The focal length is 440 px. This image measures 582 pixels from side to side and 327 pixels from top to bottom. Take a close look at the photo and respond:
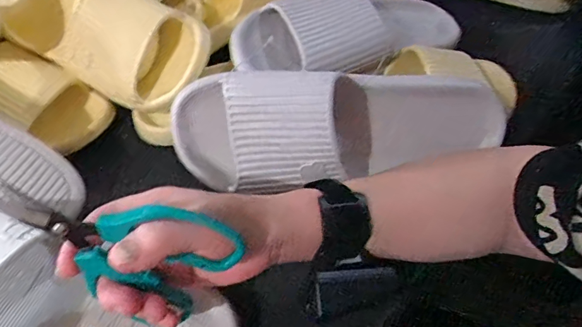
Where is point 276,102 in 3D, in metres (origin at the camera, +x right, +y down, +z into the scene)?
(-0.011, -0.047, 0.340)

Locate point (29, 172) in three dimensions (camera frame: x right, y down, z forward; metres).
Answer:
(-0.228, 0.008, 0.387)

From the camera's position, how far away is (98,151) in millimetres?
474

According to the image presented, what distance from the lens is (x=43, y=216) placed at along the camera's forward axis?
24.7cm

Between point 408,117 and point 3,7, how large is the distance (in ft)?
1.477

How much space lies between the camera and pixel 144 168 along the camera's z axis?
1.515 feet

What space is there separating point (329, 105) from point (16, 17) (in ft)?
1.298

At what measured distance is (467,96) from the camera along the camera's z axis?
0.378 m

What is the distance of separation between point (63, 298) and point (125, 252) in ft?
0.375

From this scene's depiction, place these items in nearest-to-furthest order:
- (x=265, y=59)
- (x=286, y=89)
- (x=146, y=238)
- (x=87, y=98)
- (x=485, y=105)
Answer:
1. (x=146, y=238)
2. (x=286, y=89)
3. (x=485, y=105)
4. (x=265, y=59)
5. (x=87, y=98)

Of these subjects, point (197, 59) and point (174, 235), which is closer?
point (174, 235)

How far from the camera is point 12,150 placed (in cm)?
38.5

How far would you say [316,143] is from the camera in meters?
0.336

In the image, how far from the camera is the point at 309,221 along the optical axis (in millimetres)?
313

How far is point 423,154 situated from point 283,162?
0.147m

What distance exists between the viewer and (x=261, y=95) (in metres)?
0.346

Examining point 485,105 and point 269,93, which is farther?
point 485,105

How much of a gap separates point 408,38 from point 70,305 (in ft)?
1.479

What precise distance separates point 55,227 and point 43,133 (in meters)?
0.281

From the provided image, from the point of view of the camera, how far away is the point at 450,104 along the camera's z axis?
38.4cm

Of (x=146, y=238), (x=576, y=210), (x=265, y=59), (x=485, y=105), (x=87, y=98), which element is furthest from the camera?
(x=87, y=98)

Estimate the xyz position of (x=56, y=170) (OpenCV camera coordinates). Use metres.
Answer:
(-0.209, 0.006, 0.394)

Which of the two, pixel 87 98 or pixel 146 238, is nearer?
pixel 146 238
